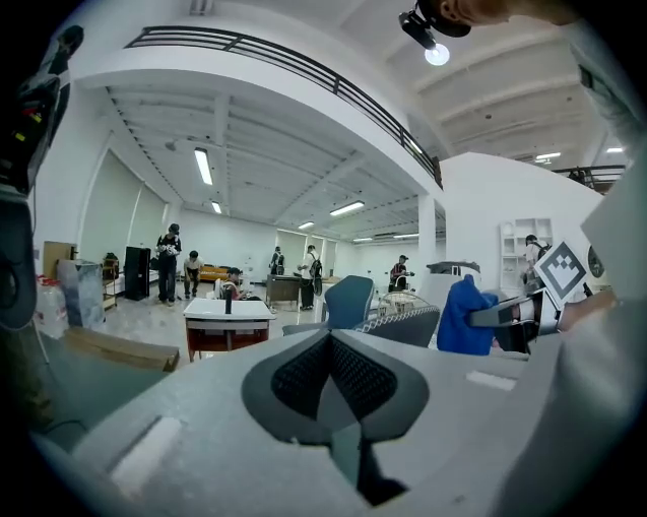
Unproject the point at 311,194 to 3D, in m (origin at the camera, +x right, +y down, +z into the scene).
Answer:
(-0.292, -1.517, 3.465)

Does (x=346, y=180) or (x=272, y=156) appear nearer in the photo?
(x=272, y=156)

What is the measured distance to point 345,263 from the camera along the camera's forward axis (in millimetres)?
5858

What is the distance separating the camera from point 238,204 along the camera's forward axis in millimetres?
4726

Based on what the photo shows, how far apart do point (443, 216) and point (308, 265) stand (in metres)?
3.844

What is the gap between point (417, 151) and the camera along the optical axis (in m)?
2.682

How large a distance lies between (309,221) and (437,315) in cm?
540.4

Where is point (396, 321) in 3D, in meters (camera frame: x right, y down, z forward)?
(0.120, 0.105, 0.230)

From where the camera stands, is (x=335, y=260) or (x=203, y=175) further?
(x=335, y=260)

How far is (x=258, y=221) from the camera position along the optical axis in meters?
5.538

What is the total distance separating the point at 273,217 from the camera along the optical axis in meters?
5.585

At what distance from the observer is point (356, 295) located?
101.2cm

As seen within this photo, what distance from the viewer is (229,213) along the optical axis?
4.949 meters

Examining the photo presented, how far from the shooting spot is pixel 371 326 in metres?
0.209

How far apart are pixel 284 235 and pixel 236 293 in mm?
3494

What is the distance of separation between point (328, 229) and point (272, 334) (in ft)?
14.410

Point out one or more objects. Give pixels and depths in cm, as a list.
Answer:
- cloth (463, 317): 17.2 cm

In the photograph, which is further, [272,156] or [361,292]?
[272,156]
